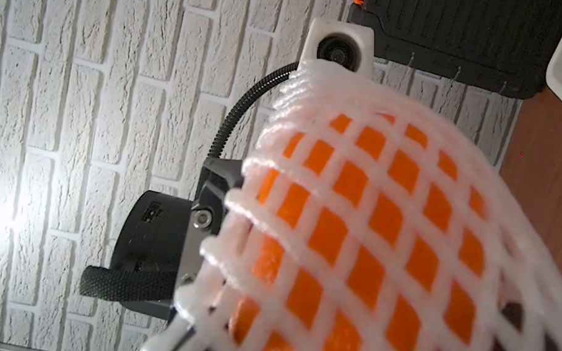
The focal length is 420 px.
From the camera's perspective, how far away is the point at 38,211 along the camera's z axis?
782 millimetres

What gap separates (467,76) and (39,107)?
641 mm

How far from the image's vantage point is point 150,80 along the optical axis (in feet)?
2.233

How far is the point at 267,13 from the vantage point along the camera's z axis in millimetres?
624

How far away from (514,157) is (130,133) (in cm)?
58.8

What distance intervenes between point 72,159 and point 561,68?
2.332ft

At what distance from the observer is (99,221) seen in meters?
0.778

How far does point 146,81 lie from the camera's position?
0.682 metres

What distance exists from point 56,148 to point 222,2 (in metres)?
0.338

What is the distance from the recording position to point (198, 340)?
0.081 m

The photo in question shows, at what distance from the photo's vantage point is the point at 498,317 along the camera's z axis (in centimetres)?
7.2

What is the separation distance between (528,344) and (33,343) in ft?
3.133

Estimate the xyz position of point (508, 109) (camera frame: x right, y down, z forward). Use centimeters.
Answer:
(36.8, -9.7, 61.6)

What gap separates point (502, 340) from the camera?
0.230 feet

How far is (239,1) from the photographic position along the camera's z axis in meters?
0.623

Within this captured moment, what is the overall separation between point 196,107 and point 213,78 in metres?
0.052

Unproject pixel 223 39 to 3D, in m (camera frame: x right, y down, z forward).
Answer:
(-0.086, -0.197, 0.646)

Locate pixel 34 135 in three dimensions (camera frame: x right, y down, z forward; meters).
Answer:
(-0.370, -0.067, 0.733)
